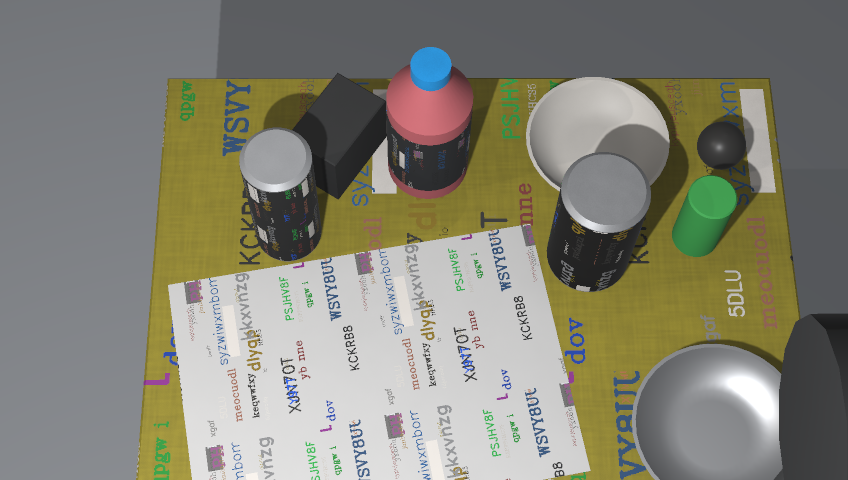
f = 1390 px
Prompt: Looking at this photo, what's the depth of the bowl at pixel (595, 127)?
A: 49.2 cm
B: 75.8 cm
C: 31.9 cm
D: 116.8 cm
Response: D

Prompt: Looking at this photo, what's the depth of the can at pixel (597, 220)?
A: 46.2 cm
B: 100.2 cm
C: 21.3 cm
Response: B

Prompt: Looking at this photo, what's the depth of the cylinder at pixel (704, 215)?
A: 466.8 cm
B: 105.7 cm
C: 222.2 cm
Response: B

Prompt: Looking at this photo, what's the depth of pixel (584, 199)?
A: 215.7 cm
B: 100.9 cm
Response: B

Prompt: Looking at this photo, what's the depth of pixel (298, 162)?
A: 172.1 cm
B: 100.5 cm
Response: B

